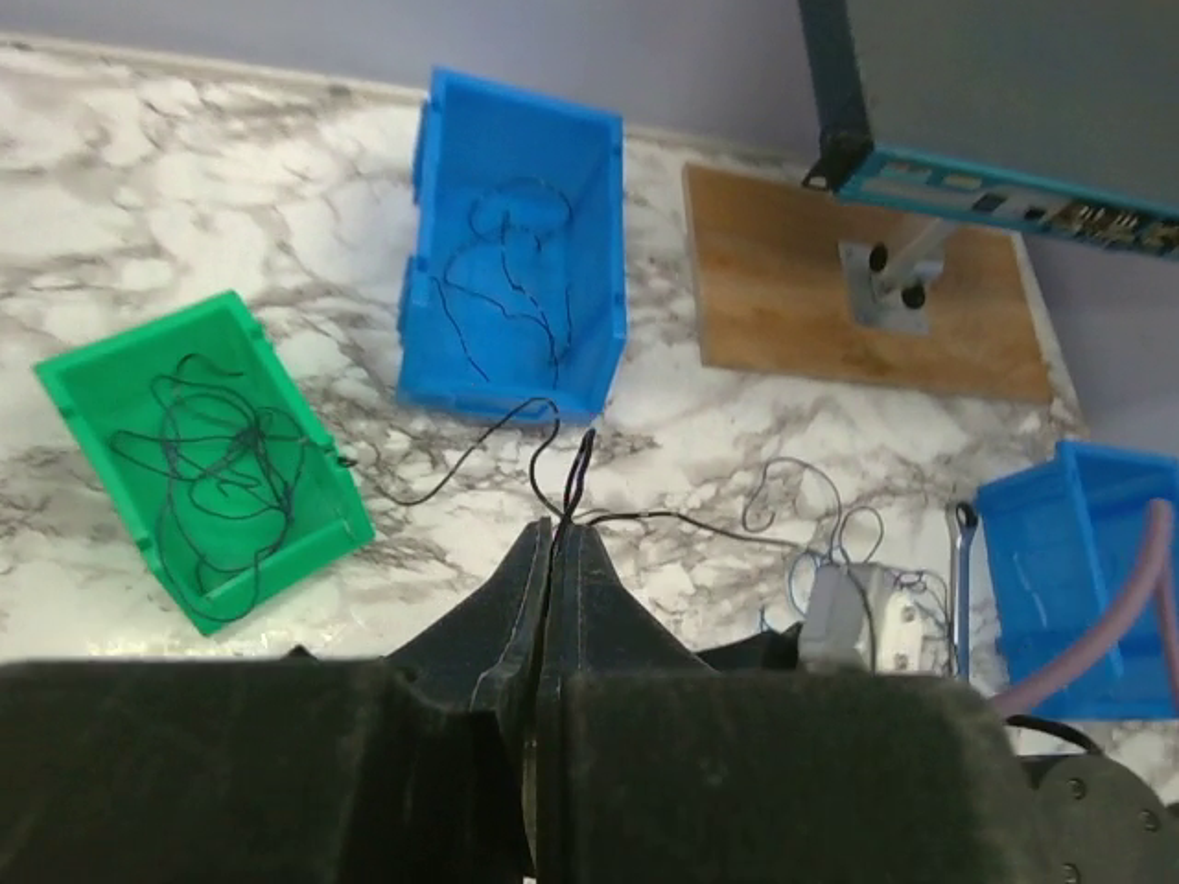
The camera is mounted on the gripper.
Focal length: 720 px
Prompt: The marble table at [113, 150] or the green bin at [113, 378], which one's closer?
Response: The green bin.

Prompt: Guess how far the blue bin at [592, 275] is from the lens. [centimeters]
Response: 57.3 centimeters.

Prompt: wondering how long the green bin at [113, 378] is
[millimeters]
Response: 184 millimeters.

